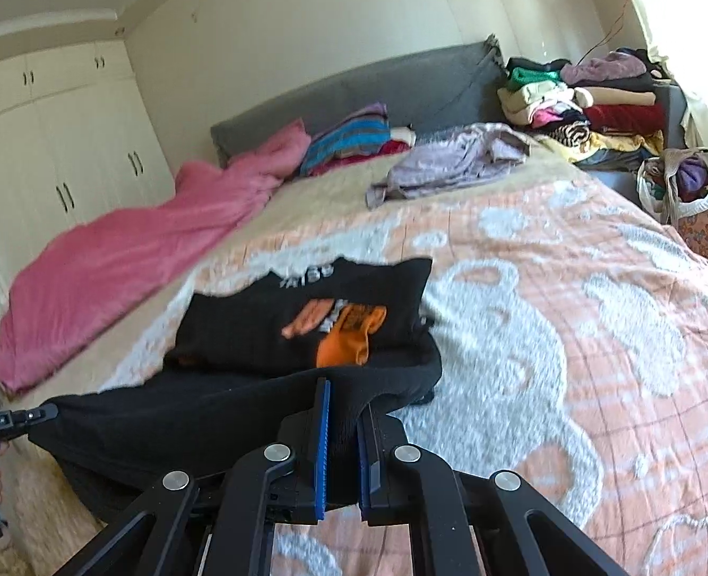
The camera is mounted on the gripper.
1. The pink blanket located at (131, 247): more than 40 cm from the lens or not? (Y/N)
Y.
2. Which is further into the scene, the peach-and-white bedspread located at (583, 332) or the grey headboard located at (397, 93)? Use a full sentence.
Comparing the grey headboard located at (397, 93) and the peach-and-white bedspread located at (583, 332), the more distant object is the grey headboard.
3. Camera-to-spot at pixel (192, 127) range? Use a full sentence.
The scene depth at the spot at pixel (192, 127) is 237.3 cm.
